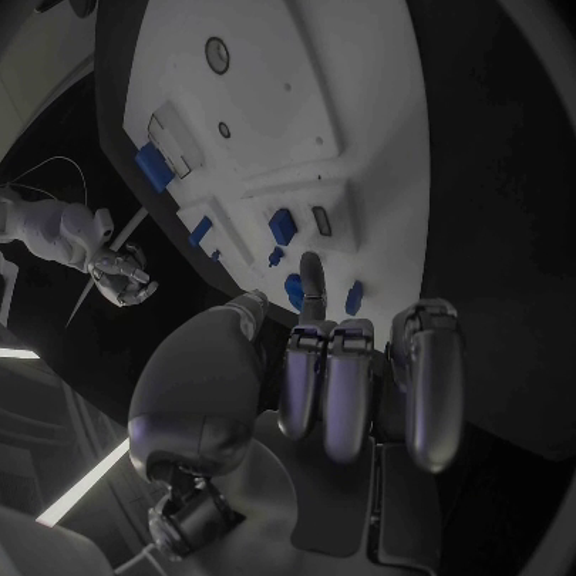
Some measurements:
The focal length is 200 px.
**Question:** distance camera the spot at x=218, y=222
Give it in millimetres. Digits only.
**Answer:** 250

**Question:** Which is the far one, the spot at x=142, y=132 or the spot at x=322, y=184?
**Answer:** spot at x=142, y=132

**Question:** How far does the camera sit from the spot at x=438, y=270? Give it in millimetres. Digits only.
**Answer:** 124

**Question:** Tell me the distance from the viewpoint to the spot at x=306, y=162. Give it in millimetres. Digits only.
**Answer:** 130

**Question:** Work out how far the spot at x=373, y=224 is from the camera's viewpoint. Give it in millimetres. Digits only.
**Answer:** 133

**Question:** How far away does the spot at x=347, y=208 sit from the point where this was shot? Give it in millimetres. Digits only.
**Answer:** 127

